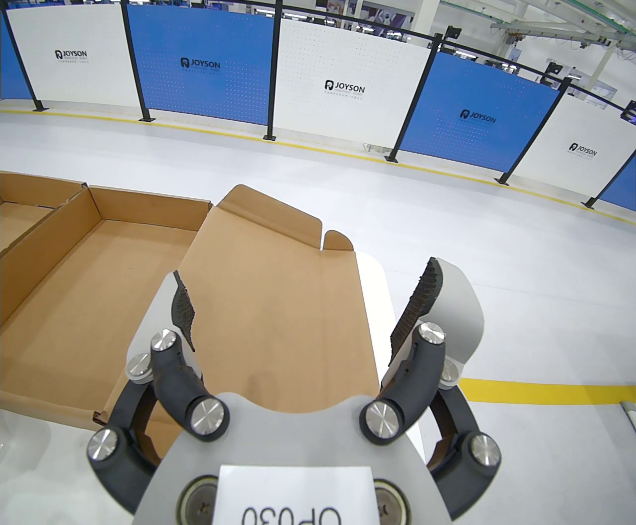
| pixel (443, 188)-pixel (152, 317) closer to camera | Pixel (152, 317). |
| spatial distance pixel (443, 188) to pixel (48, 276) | 8.9 feet. |
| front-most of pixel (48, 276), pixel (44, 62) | Pixel (48, 276). |
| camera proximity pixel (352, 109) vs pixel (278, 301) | Pixel (278, 301). |
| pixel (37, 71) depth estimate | 6.8 feet. |
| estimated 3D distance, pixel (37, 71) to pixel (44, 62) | 0.5 feet. |
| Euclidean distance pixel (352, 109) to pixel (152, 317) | 8.3 feet. |
